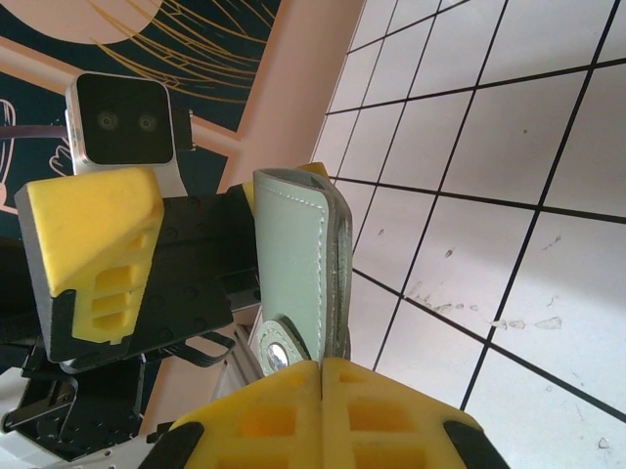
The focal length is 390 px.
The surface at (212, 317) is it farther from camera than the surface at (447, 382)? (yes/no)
no
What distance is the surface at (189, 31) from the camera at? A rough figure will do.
579mm
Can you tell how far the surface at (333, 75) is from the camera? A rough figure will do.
633mm
